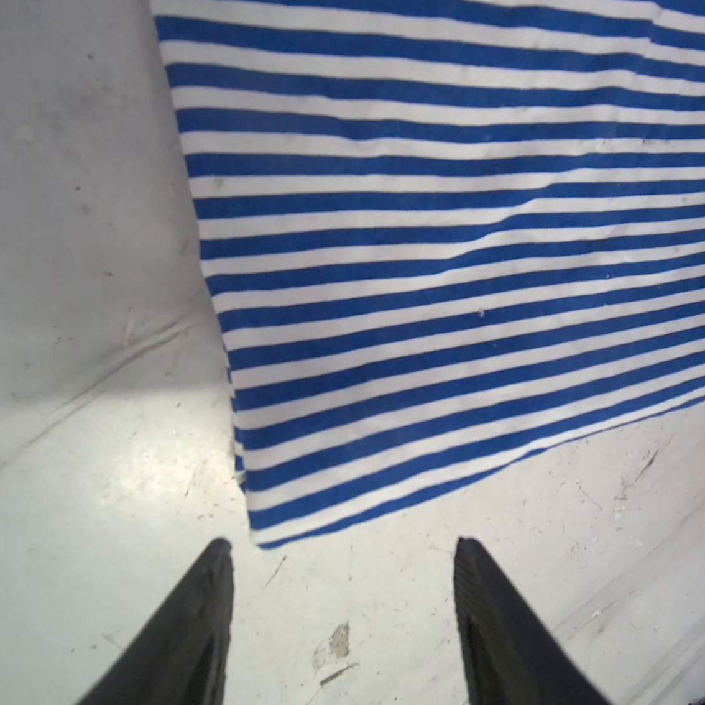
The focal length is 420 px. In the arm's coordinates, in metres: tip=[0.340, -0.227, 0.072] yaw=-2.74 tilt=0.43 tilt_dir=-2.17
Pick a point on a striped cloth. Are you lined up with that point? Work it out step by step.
Striped cloth: at (460, 133)
Spot straight below the gripper: (286, 446)
Error right in the picture: about 0.049 m
Error up in the picture: about 0.093 m
Picture right, in the arm's axes = (cos(yaw), sin(yaw)) = (cos(-2.74), sin(-2.74)) = (-0.920, -0.391)
Picture up, in the arm's axes = (-sin(yaw), cos(yaw)) = (0.391, -0.920)
Move = error right * picture right + error up * picture up = 0.049 * (-0.920, -0.391) + 0.093 * (0.391, -0.920) = (-0.009, -0.105) m
Goal = tip + move = (0.340, -0.227) + (-0.009, -0.105) = (0.331, -0.332) m
Distance to move = sqrt((-0.009)^2 + (-0.105)^2) = 0.105 m
Lined up (within 0.02 m)? 0.105 >= 0.02, so no
